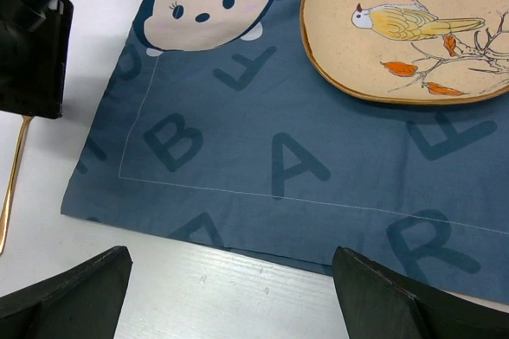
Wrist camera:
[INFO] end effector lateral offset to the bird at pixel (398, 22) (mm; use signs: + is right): 145
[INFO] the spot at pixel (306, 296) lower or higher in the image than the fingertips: lower
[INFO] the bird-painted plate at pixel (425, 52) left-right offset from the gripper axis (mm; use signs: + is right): 161
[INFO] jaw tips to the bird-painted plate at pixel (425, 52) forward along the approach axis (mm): 198
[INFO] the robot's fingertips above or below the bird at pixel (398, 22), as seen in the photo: below
